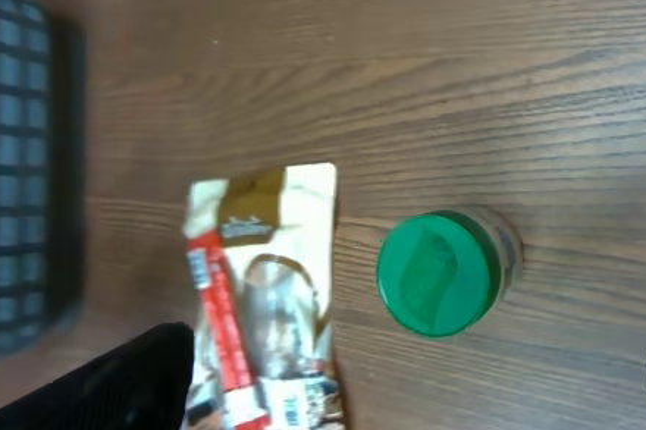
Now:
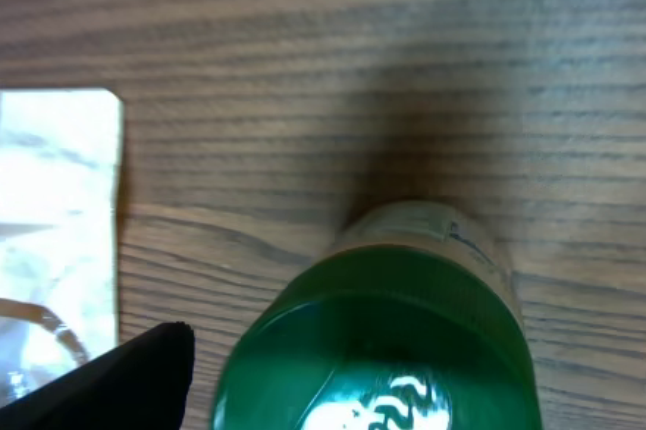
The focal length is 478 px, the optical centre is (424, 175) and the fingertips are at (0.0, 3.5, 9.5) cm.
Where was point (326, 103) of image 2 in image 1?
[428, 162]
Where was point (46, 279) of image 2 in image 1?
[302, 250]
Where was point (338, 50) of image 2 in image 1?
[432, 136]
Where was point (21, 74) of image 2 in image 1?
[295, 158]
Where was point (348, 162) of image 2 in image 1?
[439, 189]
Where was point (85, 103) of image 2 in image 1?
[321, 169]
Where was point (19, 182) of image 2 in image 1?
[294, 205]
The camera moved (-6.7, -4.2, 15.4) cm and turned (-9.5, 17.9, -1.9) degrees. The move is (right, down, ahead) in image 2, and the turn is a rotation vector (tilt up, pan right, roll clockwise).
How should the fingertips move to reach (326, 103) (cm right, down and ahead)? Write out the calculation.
In image 1: (428, 162)
Lens distortion: small
Without the rotation = (428, 162) rotated by (9.5, -17.9, 1.9) degrees = (274, 76)
Shift in x = 274 − 326 = -52 px
Pixels from centre = 274 − 424 = -150 px
Depth = (focal length × move right − pixels from centre × move ahead) ÷ shift = (478 × (-6.7) − (-150) × 15.4) ÷ (-52) = (-3202.6 − (-2310)) ÷ (-52) = -892.6 ÷ (-52) = 17.2 cm
Right of the camera = (x − centre x) × depth ÷ focal length = (326 − 424) × 17.2 ÷ 478 = -3.5 cm
Down from the camera = (y − centre y) × depth ÷ focal length = (103 − 175) × 17.2 ÷ 478 = -2.6 cm
Offset = (right, down, depth) − fingertips = (-3.5, -2.6, 17.2) − (0.0, 3.5, 9.5) = (-3.5, -6.1, 7.7) cm
Would closing now pinch that exact spot? no
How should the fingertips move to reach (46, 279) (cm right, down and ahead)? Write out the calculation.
In image 1: (302, 250)
Lens distortion: small
Without the rotation = (302, 250) rotated by (9.5, -17.9, 1.9) degrees = (124, 167)
Shift in y = 167 − 279 = -112 px
Pixels from centre = 167 − 175 = -8 px
Depth = (focal length × move down − pixels from centre × move ahead) ÷ shift = (478 × (-4.2) − (-8) × 15.4) ÷ (-112) = (-2007.6 − (-123.2)) ÷ (-112) = -1884.4 ÷ (-112) = 16.8 cm
Right of the camera ≈ -13.5 cm
Down from the camera ≈ 3.7 cm
Offset = (right, down, depth) − fingertips = (-13.5, 3.7, 16.8) − (0.0, 3.5, 9.5) = (-13.5, 0.2, 7.3) cm
Would closing now pinch that exact spot? no
